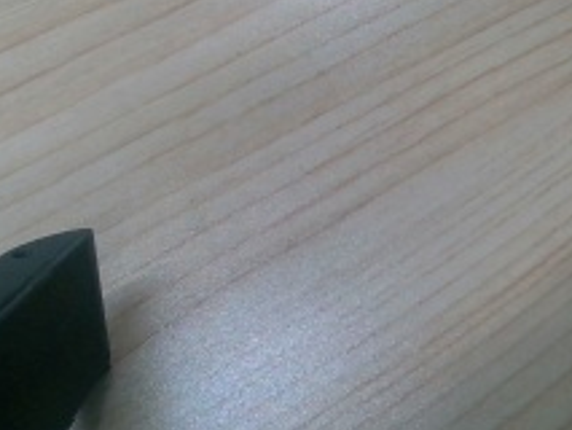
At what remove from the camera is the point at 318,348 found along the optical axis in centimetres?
9.9

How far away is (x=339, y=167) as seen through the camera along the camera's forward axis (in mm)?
113

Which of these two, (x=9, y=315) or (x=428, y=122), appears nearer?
(x=9, y=315)

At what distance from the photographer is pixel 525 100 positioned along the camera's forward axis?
0.117 meters

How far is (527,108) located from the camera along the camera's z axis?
0.382 feet

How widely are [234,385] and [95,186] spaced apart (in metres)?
0.048

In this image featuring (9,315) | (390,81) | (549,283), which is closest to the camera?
(9,315)

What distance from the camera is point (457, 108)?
0.385 ft

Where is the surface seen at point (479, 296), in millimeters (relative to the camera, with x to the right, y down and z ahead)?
(34, 14, 100)

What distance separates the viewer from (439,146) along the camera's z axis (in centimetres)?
11.4

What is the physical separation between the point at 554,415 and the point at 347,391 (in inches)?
1.32

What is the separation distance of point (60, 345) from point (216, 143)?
0.053 metres

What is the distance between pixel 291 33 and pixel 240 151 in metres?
0.032

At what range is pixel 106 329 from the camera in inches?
3.63

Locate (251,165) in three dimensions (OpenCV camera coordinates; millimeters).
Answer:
(-7, -10, 115)

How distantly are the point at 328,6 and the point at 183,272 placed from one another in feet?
0.226

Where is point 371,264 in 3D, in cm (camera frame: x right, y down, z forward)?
(1.6, 0.9, 10.4)

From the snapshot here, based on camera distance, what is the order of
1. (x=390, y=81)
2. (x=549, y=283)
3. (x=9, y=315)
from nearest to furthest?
(x=9, y=315), (x=549, y=283), (x=390, y=81)

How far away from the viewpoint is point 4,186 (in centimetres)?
11.7

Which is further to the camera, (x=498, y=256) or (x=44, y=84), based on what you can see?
(x=44, y=84)

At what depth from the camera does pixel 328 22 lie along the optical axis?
130mm

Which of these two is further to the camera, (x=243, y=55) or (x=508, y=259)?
(x=243, y=55)
